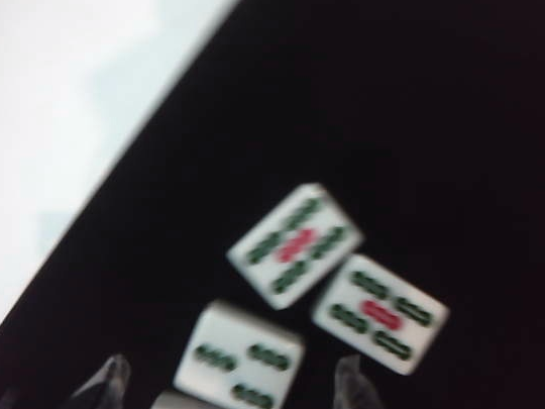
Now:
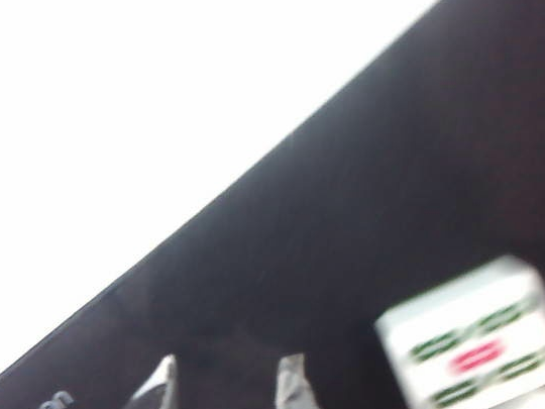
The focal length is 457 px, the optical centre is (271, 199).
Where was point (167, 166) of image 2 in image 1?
[53, 193]
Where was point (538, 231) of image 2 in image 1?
[326, 162]
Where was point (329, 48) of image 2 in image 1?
[146, 78]
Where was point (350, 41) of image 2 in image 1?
[159, 70]
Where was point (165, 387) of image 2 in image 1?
on the gripper
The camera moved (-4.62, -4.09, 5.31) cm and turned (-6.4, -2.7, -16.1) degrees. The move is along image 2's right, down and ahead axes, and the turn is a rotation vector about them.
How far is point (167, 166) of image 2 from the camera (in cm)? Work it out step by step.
Same point in image 1: (53, 193)
Lens distortion: small
With the camera's turn undone = (53, 193) rotated by (6.4, 2.7, 16.1) degrees = (93, 86)
Disparity in y = 86 - 166 = -80 px
Pixels from centre = 86 - 199 = -113 px
Depth = (focal length · move down - pixels from centre · move ahead) / disparity = (457 · (-4.09) - (-113) · 5.31) / (-80) = (-1869.13 - (-600.03)) / (-80) = -1269.1 / (-80) = 15.9 cm
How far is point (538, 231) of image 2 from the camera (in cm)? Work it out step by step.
Same point in image 1: (326, 162)
Lens distortion: small
With the camera's turn undone = (326, 162) rotated by (6.4, 2.7, 16.1) degrees = (364, 130)
Disparity in x = 364 - 538 = -174 px
Pixels from centre = 364 - 271 = 93 px
Depth = (focal length · move right - pixels from centre · move ahead) / disparity = (457 · (-4.62) - 93 · 5.31) / (-174) = (-2111.34 - 493.83) / (-174) = -2605.17 / (-174) = 15.0 cm
